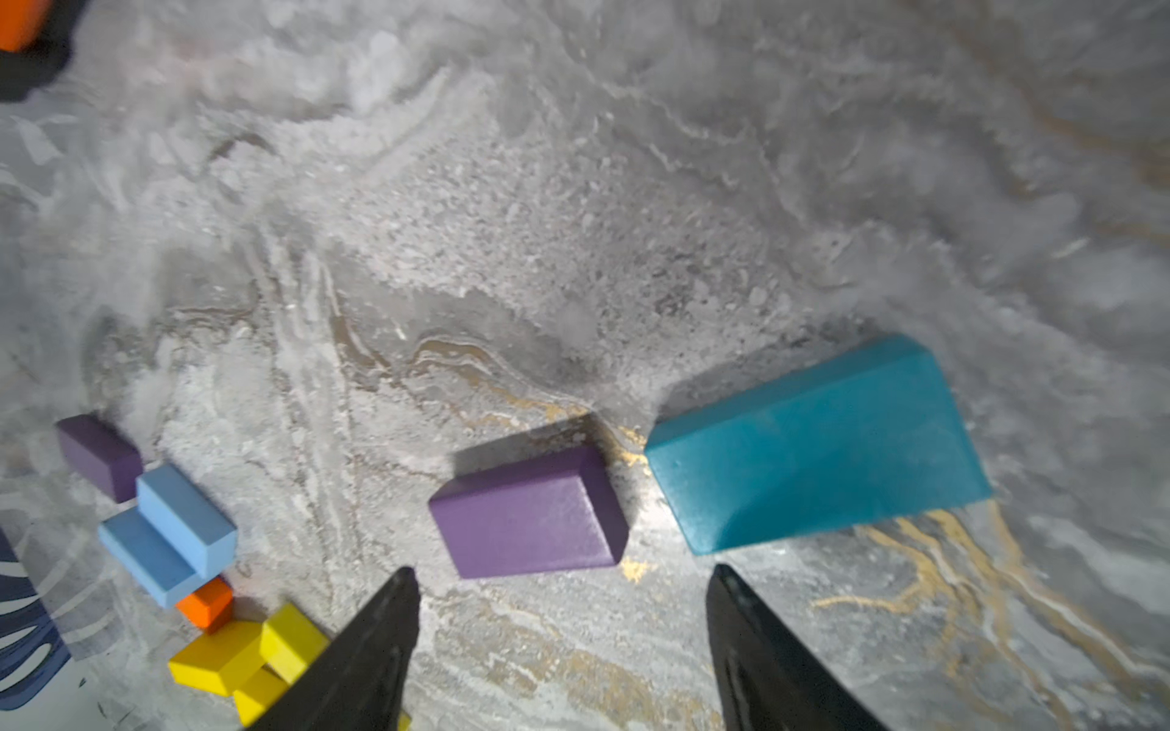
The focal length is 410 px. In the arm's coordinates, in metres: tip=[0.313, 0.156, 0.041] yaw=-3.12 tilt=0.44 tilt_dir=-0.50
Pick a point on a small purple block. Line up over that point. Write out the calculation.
Small purple block: pixel (530, 516)
Spot straight below the gripper: (600, 534)
Error right in the image ≈ -0.022 m
Error up in the image ≈ -0.001 m
Image right, in the arm's axes = (cos(yaw), sin(yaw)) = (cos(-3.12), sin(-3.12)) = (-1.000, -0.022)
Image up, in the arm's axes = (-sin(yaw), cos(yaw)) = (0.022, -1.000)
Move = error right × image right + error up × image up = -0.022 × (-1.000, -0.022) + (-0.001) × (0.022, -1.000) = (0.022, 0.001) m
New position = tip + move = (0.313, 0.156) + (0.022, 0.001) = (0.335, 0.157) m
Length of the move = √(0.022² + 0.001²) = 0.022 m
Lined up to begin with (within 0.02 m)? 0.022 ≥ 0.02, so no
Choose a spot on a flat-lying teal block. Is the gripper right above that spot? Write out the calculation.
Flat-lying teal block: pixel (835, 448)
Spot straight below the gripper: (600, 534)
Error right in the image ≈ 0.051 m
Error up in the image ≈ 0.035 m
Image right, in the arm's axes = (cos(yaw), sin(yaw)) = (cos(-3.12), sin(-3.12)) = (-1.000, -0.022)
Image up, in the arm's axes = (-sin(yaw), cos(yaw)) = (0.022, -1.000)
Move = error right × image right + error up × image up = 0.051 × (-1.000, -0.022) + 0.035 × (0.022, -1.000) = (-0.050, -0.036) m
New position = tip + move = (0.313, 0.156) + (-0.050, -0.036) = (0.263, 0.120) m
Length of the move = √((-0.050)² + (-0.036)²) = 0.062 m
Lined up (within 0.02 m)? 0.062 ≥ 0.02, so no
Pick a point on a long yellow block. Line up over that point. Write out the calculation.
Long yellow block: pixel (213, 666)
Spot straight below the gripper: (600, 534)
Error right in the image ≈ -0.214 m
Error up in the image ≈ -0.133 m
Image right, in the arm's axes = (cos(yaw), sin(yaw)) = (cos(-3.12), sin(-3.12)) = (-1.000, -0.022)
Image up, in the arm's axes = (-sin(yaw), cos(yaw)) = (0.022, -1.000)
Move = error right × image right + error up × image up = -0.214 × (-1.000, -0.022) + (-0.133) × (0.022, -1.000) = (0.211, 0.138) m
New position = tip + move = (0.313, 0.156) + (0.211, 0.138) = (0.524, 0.294) m
Length of the move = √(0.211² + 0.138²) = 0.252 m
Lined up to begin with (within 0.02 m)? 0.252 ≥ 0.02, so no
